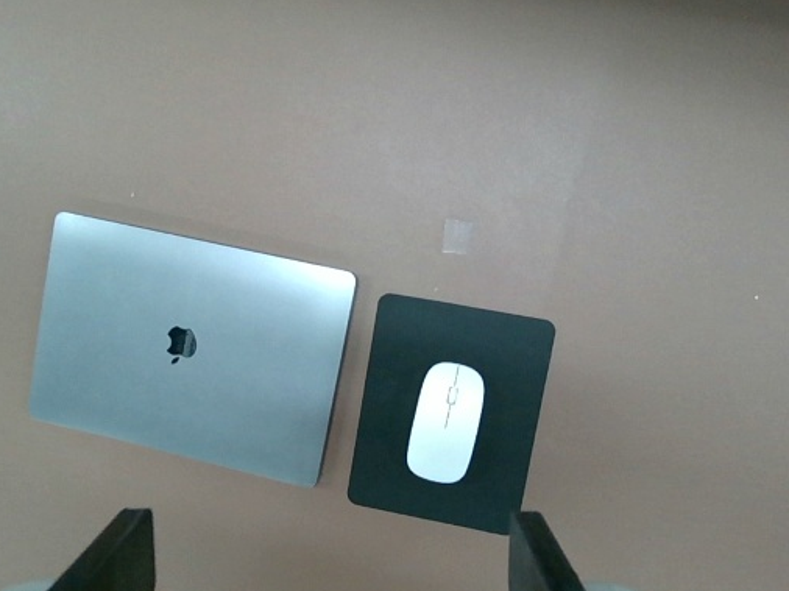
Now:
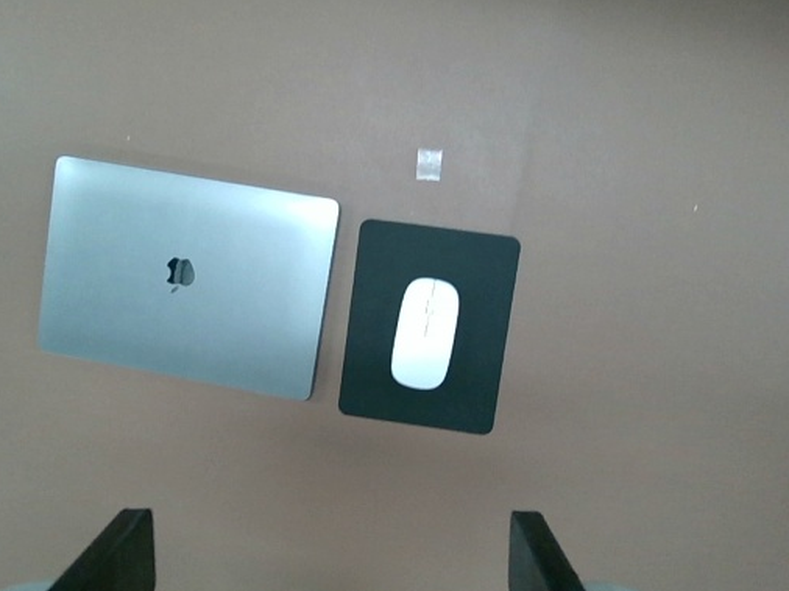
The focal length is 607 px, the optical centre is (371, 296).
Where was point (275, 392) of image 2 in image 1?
[279, 476]
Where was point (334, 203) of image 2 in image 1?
[350, 275]
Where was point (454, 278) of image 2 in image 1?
[480, 363]
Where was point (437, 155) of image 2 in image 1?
[466, 226]
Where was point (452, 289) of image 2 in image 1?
[478, 375]
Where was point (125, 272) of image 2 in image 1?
[123, 339]
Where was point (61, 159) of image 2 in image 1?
[60, 215]
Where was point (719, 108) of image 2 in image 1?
[788, 187]
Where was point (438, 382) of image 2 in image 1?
[459, 476]
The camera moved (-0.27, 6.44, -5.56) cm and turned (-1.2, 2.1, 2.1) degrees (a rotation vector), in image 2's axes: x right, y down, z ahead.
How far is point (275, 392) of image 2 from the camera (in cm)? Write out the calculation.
Same point in image 1: (279, 476)
Lens distortion: small
Without the rotation = (279, 476) rotated by (1.2, -2.1, -2.1) degrees = (263, 467)
Shift in y = 467 - 392 = 75 px
Pixels from centre = 467 - 296 = 171 px
Depth = (focal length · move down - pixels from centre · move ahead) / shift = (607 · 6.44 - 171 · (-5.56)) / 75 = (3909.08 - (-950.76)) / 75 = 4859.84 / 75 = 64.8 cm
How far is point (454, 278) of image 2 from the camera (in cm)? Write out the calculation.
Same point in image 1: (480, 363)
Lens distortion: small
Without the rotation = (480, 363) rotated by (1.2, -2.1, -2.1) degrees = (459, 346)
Shift in y = 346 - 278 = 68 px
Pixels from centre = 346 - 296 = 50 px
Depth = (focal length · move down - pixels from centre · move ahead) / shift = (607 · 6.44 - 50 · (-5.56)) / 68 = (3909.08 - (-278)) / 68 = 4187.08 / 68 = 61.6 cm
